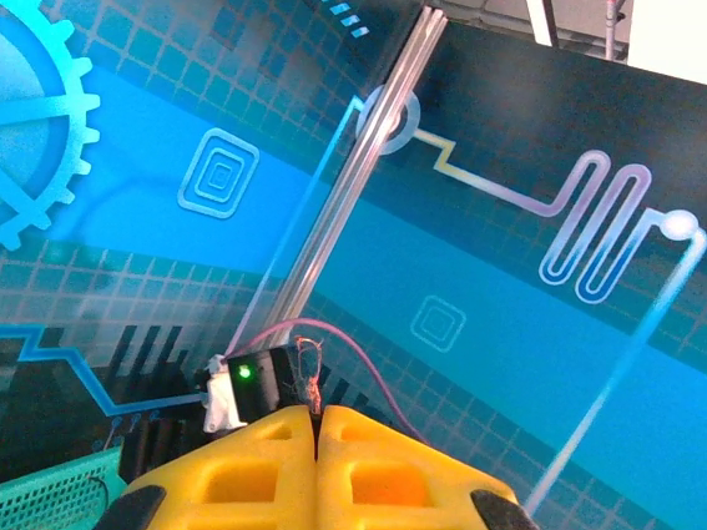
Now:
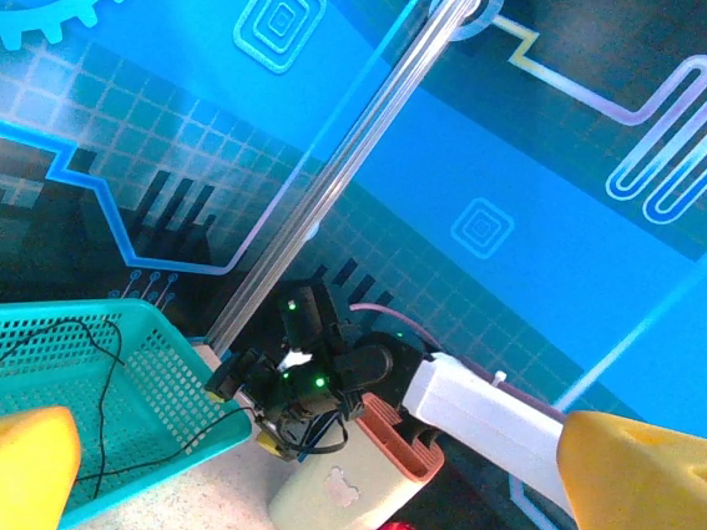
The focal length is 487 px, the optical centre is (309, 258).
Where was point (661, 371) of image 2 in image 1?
[625, 443]
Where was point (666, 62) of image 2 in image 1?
[566, 159]
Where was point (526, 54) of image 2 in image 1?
[448, 161]
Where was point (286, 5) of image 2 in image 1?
[222, 164]
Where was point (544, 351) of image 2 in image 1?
[516, 435]
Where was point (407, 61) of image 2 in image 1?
[344, 178]
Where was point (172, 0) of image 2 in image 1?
[117, 188]
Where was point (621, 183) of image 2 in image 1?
[552, 269]
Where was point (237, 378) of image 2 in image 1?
moved
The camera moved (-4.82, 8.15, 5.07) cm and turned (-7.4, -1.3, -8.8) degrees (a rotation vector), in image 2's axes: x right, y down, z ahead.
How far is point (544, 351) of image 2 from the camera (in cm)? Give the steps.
Match in image 1: (516, 435)
Lens distortion: small
With the camera's turn undone = (516, 435) rotated by (7.4, 1.3, 8.8) degrees = (496, 397)
Disparity in x = 496 - 544 = -48 px
Pixels from centre = 496 - 309 = 187 px
Depth = (focal length × move right - pixels from centre × move ahead) / disparity = (487 × (-4.82) - 187 × 5.07) / (-48) = (-2347.34 - 948.09) / (-48) = -3295.43 / (-48) = 68.7 cm
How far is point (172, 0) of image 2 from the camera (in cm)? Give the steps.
Match in image 1: (117, 188)
Lens distortion: small
With the camera's turn undone = (117, 188) rotated by (7.4, 1.3, 8.8) degrees = (142, 95)
Disparity in y = 95 - 0 = 95 px
Pixels from centre = 95 - 258 = -163 px
Depth = (focal length × move down - pixels from centre × move ahead) / disparity = (487 × 8.15 - (-163) × 5.07) / 95 = (3969.05 - (-826.41)) / 95 = 4795.46 / 95 = 50.5 cm
